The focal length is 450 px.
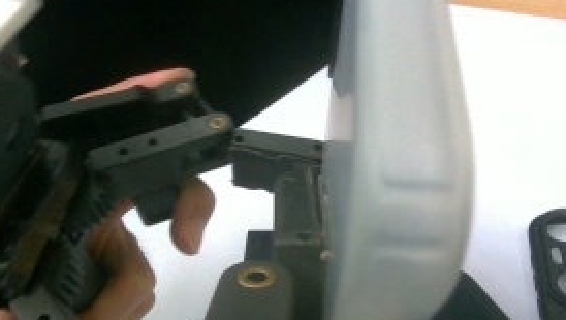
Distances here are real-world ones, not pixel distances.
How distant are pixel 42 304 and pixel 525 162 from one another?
30.3 cm

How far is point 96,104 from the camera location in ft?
0.532

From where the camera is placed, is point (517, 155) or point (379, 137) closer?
point (379, 137)

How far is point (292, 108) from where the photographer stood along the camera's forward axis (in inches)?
19.99

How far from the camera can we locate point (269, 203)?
15.61 inches

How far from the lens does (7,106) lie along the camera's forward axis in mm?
132

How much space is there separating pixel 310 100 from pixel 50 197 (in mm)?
386

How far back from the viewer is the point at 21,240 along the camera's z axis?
12.9 centimetres

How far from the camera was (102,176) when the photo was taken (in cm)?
15.1

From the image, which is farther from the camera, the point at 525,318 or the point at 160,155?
the point at 525,318

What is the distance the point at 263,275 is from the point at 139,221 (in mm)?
421

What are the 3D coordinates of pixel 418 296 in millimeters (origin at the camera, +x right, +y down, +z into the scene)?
(16, 17, 54)

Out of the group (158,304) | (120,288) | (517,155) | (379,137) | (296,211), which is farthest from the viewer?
(158,304)

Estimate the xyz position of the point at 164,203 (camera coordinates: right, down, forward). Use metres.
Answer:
(-0.044, 0.016, 0.165)

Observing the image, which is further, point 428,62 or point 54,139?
point 54,139

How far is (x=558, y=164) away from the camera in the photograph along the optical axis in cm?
29.7

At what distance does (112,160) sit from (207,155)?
3.3 centimetres

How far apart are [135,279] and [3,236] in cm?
6.5

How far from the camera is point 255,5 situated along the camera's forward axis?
0.997 metres

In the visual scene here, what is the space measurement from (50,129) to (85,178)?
0.083ft

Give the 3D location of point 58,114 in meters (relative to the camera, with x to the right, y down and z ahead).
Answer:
(-0.080, -0.016, 0.159)

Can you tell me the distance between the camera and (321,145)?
0.518 ft

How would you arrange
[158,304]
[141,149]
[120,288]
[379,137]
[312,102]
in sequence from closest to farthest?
[379,137] → [141,149] → [120,288] → [158,304] → [312,102]
